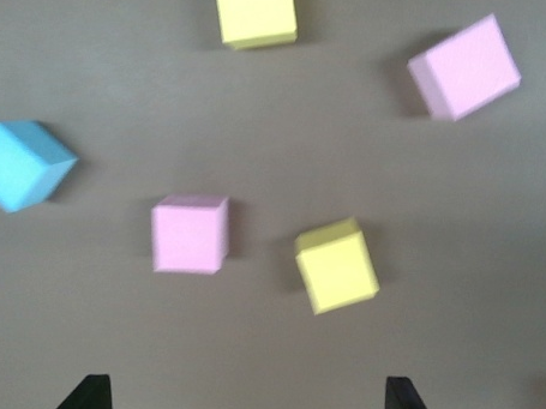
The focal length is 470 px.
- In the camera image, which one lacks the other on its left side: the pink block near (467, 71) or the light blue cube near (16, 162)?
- the light blue cube
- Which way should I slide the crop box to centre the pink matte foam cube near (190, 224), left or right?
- left
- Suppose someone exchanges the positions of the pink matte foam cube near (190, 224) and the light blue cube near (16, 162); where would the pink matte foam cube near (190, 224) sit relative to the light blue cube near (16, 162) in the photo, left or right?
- left
